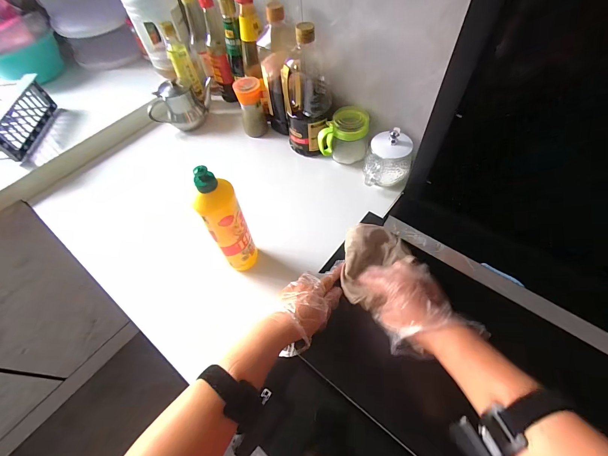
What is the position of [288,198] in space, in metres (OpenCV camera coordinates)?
(-0.037, -0.070, 0.676)

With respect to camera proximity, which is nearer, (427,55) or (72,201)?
(427,55)

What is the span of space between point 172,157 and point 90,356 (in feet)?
3.058

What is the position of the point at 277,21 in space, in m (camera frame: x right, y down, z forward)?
(-0.053, -0.410, 0.572)

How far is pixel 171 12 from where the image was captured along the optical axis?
739 millimetres

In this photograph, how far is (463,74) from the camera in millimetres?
396

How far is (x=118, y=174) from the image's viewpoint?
2.530 feet

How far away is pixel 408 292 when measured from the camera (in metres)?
0.357

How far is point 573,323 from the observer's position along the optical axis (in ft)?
1.309

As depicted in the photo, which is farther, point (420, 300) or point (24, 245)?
point (24, 245)

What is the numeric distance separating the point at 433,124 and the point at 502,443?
420mm

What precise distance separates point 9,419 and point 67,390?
0.168m

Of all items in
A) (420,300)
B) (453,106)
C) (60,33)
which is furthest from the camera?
(60,33)

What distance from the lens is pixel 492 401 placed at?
0.273 m

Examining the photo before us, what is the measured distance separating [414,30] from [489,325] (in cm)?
63.4

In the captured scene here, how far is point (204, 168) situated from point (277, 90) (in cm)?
40.2

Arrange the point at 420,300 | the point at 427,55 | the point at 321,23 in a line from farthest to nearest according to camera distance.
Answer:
1. the point at 321,23
2. the point at 427,55
3. the point at 420,300

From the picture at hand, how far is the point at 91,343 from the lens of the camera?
112.5cm

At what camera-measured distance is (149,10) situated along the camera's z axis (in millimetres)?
723

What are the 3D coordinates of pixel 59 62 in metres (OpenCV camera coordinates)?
(-0.744, -0.502, 0.876)

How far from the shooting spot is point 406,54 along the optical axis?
510 millimetres

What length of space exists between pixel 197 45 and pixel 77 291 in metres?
0.929
